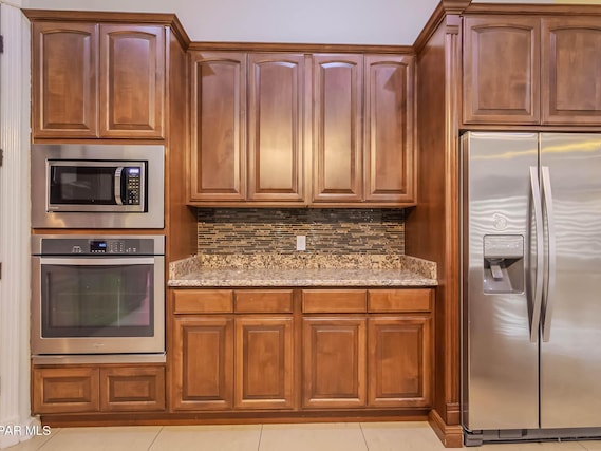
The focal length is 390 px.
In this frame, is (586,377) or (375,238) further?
(375,238)

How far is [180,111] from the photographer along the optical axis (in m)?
2.59

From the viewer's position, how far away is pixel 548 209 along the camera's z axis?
204cm

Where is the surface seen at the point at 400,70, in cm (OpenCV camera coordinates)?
(70, -108, 271)

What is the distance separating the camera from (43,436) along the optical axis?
7.71ft

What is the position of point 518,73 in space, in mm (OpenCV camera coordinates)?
(1230, -859, 2177)

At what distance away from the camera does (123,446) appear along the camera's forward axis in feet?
7.36

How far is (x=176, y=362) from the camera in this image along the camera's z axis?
2.39 m

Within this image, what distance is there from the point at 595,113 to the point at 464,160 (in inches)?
32.6

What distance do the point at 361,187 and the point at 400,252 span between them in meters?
0.68

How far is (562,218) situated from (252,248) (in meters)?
2.06

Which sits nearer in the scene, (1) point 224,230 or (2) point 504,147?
(2) point 504,147

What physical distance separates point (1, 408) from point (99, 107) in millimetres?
1797

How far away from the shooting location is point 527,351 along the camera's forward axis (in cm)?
212

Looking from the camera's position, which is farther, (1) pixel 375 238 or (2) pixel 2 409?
(1) pixel 375 238

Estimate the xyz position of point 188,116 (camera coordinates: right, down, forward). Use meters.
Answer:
(-0.76, -0.74, 2.70)

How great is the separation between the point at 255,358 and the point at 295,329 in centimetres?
30

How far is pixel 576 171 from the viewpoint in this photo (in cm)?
210

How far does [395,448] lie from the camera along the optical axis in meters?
2.17

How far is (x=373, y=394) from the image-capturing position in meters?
2.39

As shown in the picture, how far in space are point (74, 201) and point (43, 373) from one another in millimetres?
1029
